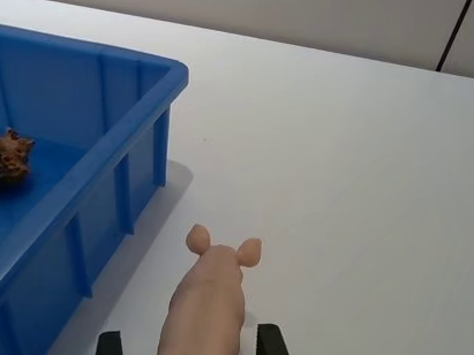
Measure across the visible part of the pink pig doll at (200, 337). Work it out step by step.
Actual span ≈ 2.8 cm
Edge pixels: (162, 330), (239, 344)
Apparent span = sqrt((239 - 162)^2 + (344 - 330)^2) = 78 px
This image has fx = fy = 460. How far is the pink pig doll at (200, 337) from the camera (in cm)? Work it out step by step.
Depth = focal length * actual span / apparent span = 460 * 2.8 / 78 = 16.5 cm
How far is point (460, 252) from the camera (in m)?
0.255
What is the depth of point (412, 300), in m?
0.229
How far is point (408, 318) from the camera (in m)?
0.220
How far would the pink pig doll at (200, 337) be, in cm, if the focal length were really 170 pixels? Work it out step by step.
Depth = focal length * actual span / apparent span = 170 * 2.8 / 78 = 6.1 cm
